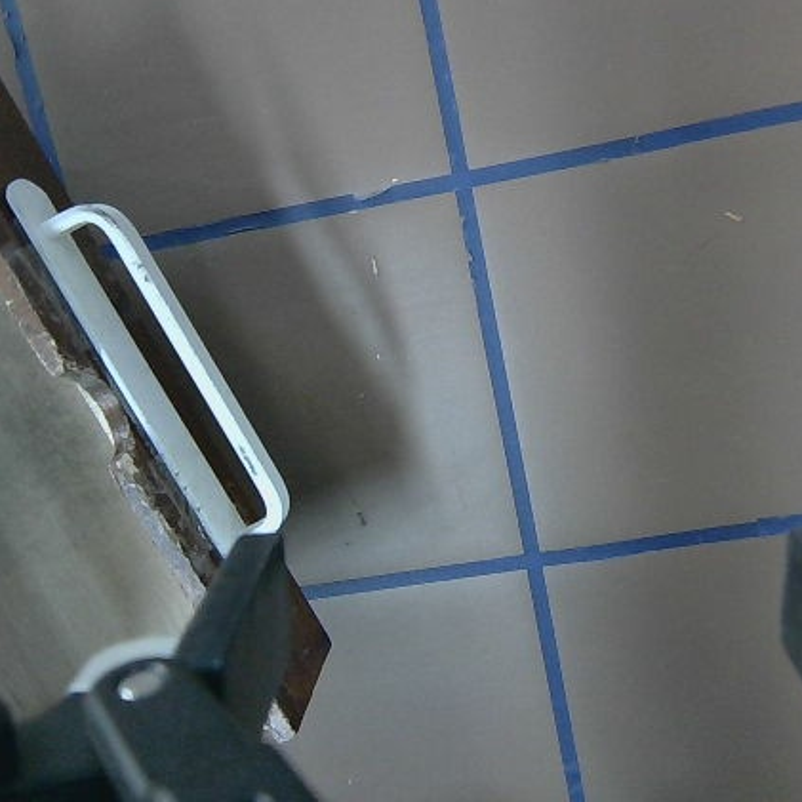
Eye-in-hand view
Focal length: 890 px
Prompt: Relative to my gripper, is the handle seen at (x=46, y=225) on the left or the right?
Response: Left!

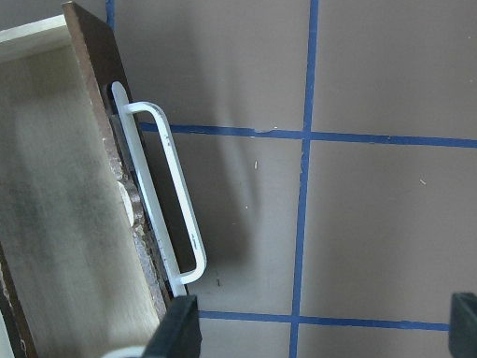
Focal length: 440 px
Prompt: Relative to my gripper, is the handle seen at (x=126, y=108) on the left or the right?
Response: Left!

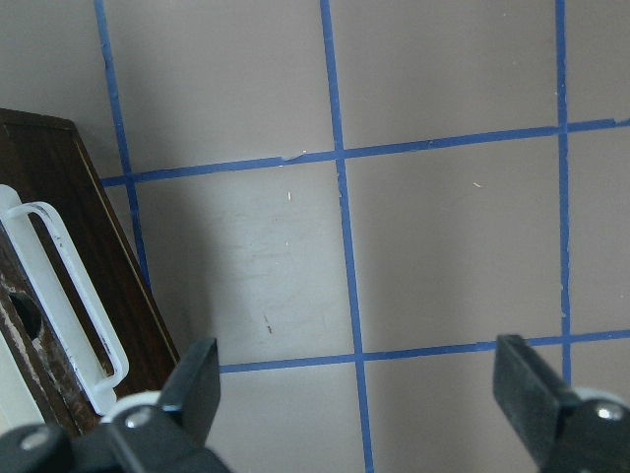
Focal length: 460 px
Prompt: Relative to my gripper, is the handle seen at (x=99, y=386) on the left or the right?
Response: Left!

